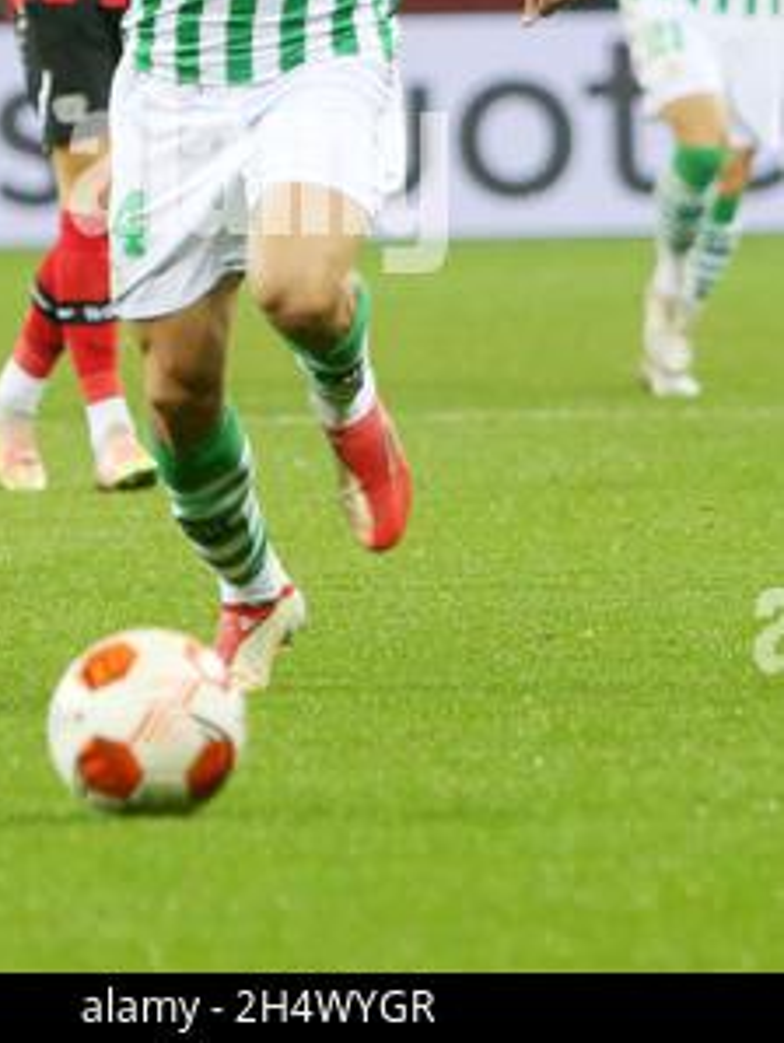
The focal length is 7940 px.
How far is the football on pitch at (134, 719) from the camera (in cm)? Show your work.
Edges: (46, 719), (244, 719)
Actual size ≈ 28.0 cm
Size in the image = 244 − 46 = 198 px
Depth = focal length × actual size / size in the image = 7940 × 28.0 / 198 = 1122.8 cm
